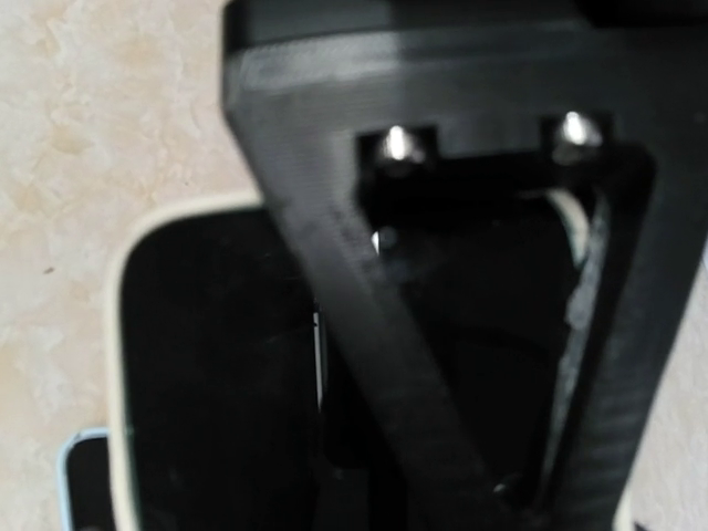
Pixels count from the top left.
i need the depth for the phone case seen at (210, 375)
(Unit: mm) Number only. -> 82
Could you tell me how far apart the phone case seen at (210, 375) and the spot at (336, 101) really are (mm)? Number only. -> 44
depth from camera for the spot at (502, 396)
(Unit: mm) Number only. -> 75
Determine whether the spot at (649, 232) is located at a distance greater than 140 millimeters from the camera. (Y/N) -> N
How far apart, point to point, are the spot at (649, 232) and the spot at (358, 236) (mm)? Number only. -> 35
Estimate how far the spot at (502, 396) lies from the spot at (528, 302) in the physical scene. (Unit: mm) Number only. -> 14
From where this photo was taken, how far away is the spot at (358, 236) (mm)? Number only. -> 64
